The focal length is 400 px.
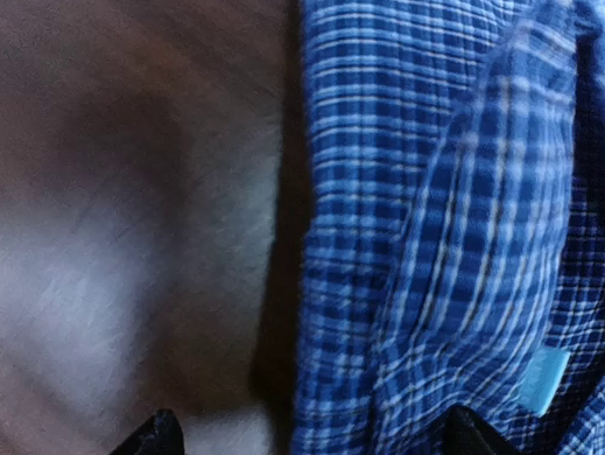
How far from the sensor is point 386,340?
8.7 centimetres

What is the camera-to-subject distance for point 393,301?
0.286 ft

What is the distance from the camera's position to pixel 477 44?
0.106m

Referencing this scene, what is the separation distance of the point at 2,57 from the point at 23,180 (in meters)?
0.039

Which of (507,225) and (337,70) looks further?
(337,70)

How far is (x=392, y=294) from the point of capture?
0.305 feet

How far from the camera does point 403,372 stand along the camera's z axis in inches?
3.36

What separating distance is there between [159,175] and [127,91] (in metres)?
0.025

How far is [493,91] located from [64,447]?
155 mm

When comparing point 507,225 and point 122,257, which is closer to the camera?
point 507,225

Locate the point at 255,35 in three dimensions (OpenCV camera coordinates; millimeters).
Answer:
(-13, -54, 103)

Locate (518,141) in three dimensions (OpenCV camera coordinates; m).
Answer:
(0.045, -0.018, 0.073)

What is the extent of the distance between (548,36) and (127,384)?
0.144 meters

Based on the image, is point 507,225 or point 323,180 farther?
point 323,180

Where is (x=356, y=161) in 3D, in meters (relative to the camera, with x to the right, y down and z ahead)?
(0.013, -0.016, 0.096)

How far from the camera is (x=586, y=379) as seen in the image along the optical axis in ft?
0.336

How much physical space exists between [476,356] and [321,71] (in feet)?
0.270

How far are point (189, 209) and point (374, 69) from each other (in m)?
0.062

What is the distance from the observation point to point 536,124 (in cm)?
7.2

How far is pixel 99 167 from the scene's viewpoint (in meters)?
0.096

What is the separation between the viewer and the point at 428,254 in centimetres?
8.3
